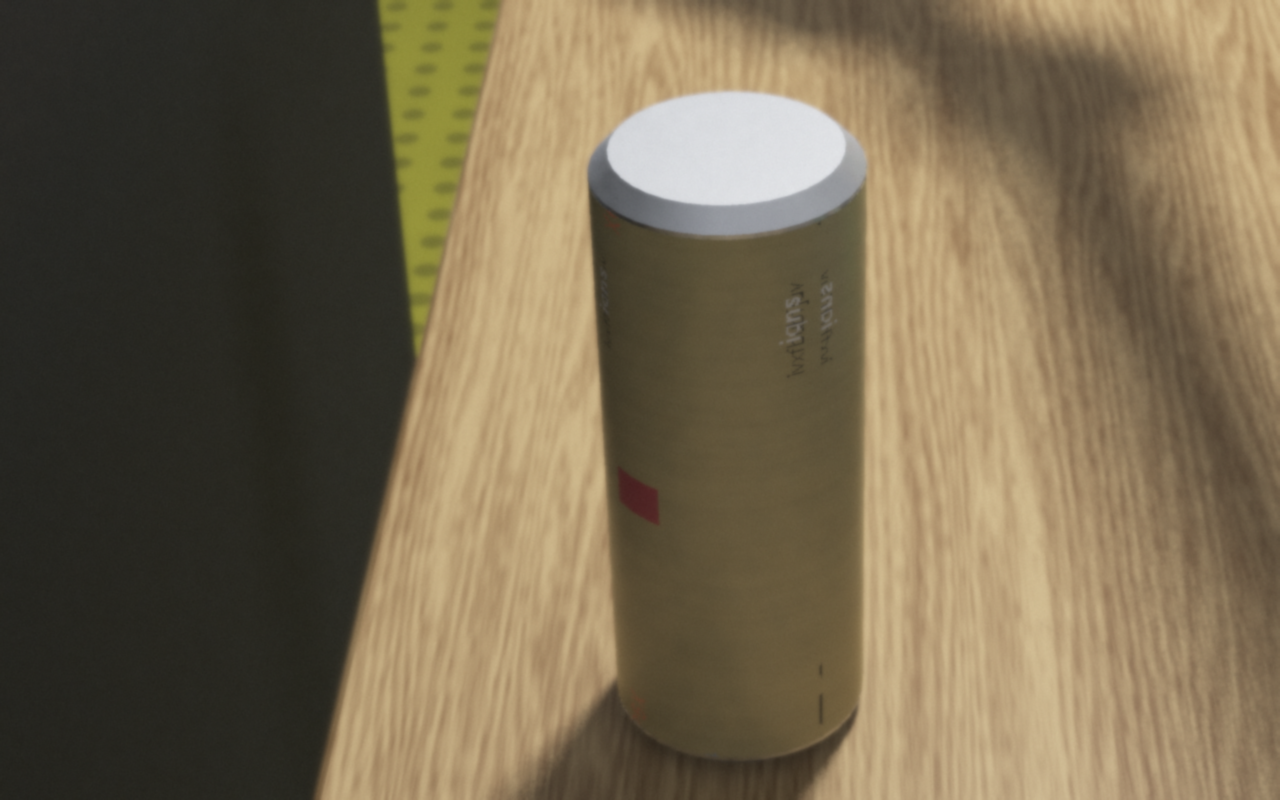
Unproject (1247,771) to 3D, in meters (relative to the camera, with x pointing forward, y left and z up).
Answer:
(0.537, -0.126, -0.077)

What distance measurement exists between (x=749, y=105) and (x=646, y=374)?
0.057 m

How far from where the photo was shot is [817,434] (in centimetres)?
50.1

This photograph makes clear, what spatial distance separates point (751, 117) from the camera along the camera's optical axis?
49.9 centimetres

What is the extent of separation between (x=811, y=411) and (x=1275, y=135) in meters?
0.319

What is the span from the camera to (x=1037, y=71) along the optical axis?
0.806 meters

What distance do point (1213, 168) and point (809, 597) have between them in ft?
0.933

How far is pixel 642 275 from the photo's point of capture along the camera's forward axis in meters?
0.481

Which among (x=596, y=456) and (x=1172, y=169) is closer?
(x=596, y=456)

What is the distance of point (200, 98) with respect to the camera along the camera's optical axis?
0.959m

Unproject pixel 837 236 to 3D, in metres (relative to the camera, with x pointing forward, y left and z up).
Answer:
(0.481, -0.037, 0.030)

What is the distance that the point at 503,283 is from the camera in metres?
0.712

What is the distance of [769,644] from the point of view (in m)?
0.524

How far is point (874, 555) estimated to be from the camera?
0.603 meters

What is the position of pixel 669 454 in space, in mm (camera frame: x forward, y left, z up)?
(501, -6, -11)

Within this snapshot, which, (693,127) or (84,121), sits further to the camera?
(84,121)

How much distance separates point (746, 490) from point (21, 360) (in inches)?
12.32

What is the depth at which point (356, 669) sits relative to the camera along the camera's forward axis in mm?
576

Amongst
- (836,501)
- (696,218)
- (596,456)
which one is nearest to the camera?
(696,218)

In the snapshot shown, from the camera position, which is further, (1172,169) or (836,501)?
(1172,169)

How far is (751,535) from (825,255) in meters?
0.061

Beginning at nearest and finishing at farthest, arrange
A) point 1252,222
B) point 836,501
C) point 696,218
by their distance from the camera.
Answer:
point 696,218 < point 836,501 < point 1252,222
